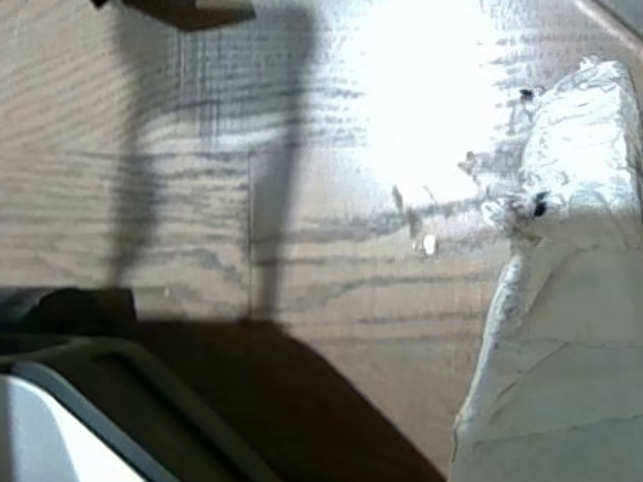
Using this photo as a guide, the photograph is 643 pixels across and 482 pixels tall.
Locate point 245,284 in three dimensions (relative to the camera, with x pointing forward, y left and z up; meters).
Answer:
(0.661, 0.047, -0.029)

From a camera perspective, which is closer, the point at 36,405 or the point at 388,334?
the point at 36,405

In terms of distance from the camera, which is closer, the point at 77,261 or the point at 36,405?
the point at 36,405

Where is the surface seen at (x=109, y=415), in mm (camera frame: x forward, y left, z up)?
(408, 80, -68)

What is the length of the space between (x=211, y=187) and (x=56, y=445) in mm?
280

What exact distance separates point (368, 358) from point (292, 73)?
19.9cm

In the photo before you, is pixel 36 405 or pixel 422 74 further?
pixel 422 74

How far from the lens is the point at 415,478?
0.638 metres

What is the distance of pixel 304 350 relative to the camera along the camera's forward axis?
0.652m

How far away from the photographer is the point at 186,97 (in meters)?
0.663

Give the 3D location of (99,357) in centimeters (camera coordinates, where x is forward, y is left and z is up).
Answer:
(45.6, 9.5, -5.1)

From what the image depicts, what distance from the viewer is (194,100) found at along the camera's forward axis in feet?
2.171

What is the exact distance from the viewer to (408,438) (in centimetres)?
63.7

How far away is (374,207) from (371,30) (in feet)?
0.393

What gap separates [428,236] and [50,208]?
0.261 meters

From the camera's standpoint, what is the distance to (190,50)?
660mm

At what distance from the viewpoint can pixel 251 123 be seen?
652 millimetres

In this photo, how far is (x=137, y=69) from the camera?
2.202 feet

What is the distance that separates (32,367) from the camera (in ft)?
1.353

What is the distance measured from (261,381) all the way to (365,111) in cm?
19.5
